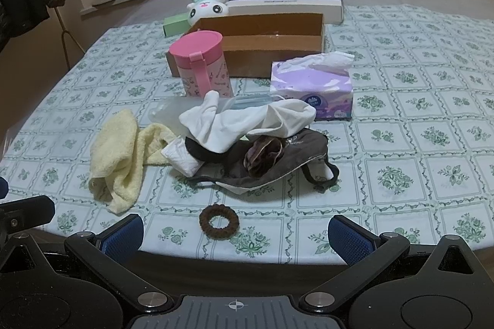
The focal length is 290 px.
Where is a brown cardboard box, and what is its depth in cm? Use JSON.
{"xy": [258, 40], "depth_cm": 70.3}
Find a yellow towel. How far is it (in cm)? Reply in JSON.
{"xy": [120, 150], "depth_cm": 41.0}
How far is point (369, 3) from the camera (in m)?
0.81
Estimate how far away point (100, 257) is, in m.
0.07
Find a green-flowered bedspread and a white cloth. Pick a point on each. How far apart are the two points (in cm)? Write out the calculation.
Green-flowered bedspread: at (438, 150), depth ~ 36.9 cm
White cloth: at (216, 131), depth ~ 39.5 cm
Difference across the image ~ 34.9 cm
Depth difference = 39.5 - 36.9 = 2.6 cm
Straight-line distance = sqrt(difference across the image**2 + depth difference**2) = sqrt(34.9**2 + 2.6**2) = 35.0 cm
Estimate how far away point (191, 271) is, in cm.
34.8
